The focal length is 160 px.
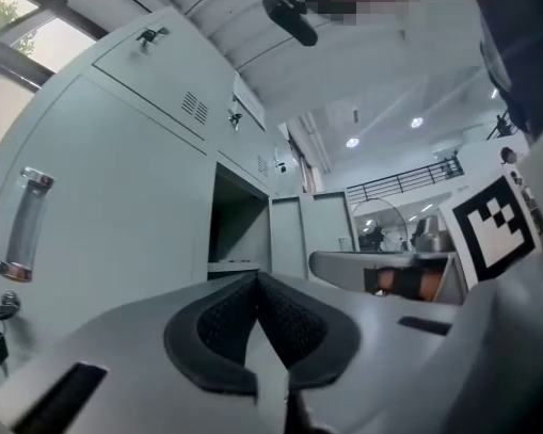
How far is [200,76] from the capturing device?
29.7cm

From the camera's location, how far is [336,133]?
4879mm

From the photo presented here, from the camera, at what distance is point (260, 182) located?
1.610ft

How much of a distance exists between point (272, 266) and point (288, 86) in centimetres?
185.5

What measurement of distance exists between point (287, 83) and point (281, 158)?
4.462 ft

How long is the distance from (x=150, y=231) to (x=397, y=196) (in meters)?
5.89

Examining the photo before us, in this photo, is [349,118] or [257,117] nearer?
[257,117]

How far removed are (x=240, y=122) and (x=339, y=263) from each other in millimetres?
487

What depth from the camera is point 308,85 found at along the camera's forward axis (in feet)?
4.54

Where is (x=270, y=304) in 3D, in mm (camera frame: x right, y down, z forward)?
(0, 54, 95)

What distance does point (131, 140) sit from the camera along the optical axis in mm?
161

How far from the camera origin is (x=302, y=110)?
1.51m

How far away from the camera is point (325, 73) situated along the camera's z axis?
1.27 metres

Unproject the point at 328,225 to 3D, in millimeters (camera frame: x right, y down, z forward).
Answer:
(172, 28, 484)

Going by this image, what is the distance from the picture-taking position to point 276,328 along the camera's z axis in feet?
0.29

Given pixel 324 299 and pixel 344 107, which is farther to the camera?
pixel 344 107

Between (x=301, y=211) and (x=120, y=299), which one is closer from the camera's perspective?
(x=120, y=299)
